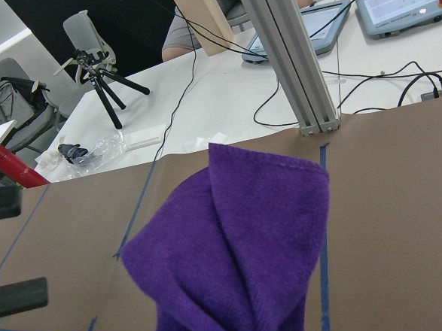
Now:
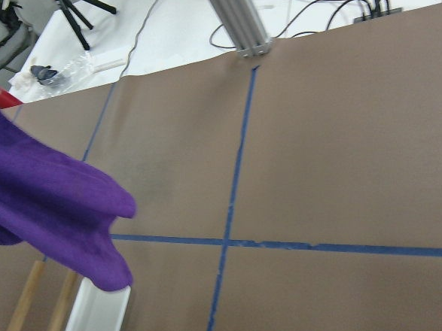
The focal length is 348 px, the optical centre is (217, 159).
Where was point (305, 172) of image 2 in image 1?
[418, 272]
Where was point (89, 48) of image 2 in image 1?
[122, 127]
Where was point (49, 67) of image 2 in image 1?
[78, 145]
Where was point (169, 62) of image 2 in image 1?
[210, 140]
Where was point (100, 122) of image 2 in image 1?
[140, 204]
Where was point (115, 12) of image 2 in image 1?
[148, 92]
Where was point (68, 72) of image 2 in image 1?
[100, 150]
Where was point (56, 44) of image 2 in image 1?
[86, 123]
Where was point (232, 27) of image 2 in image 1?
[298, 102]
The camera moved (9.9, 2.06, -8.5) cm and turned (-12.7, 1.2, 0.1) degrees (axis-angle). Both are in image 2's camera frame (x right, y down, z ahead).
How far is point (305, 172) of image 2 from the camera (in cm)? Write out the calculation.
Same point in image 1: (418, 272)
Lens distortion: small
With the camera's turn undone = (418, 272) rotated by (12.7, -1.2, -0.1) degrees = (400, 190)
Parallax in x = 400 − 305 = 95 px
Pixels from centre = 400 − 217 = 183 px
Depth = (focal length × move right − pixels from centre × move ahead) / parallax = (348 × 9.9 − 183 × (-8.5)) / 95 = (3445.2 − (-1555.5)) / 95 = 5000.7 / 95 = 52.6 cm
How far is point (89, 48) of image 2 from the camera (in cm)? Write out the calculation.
Same point in image 1: (122, 127)
Lens distortion: small
With the camera's turn undone = (122, 127) rotated by (12.7, -1.2, -0.1) degrees = (109, 46)
Parallax in x = 109 − 89 = 20 px
Pixels from centre = 109 − 217 = -108 px
Depth = (focal length × move right − pixels from centre × move ahead) / parallax = (348 × 9.9 − (-108) × (-8.5)) / 20 = (3445.2 − 918) / 20 = 2527.2 / 20 = 126.4 cm
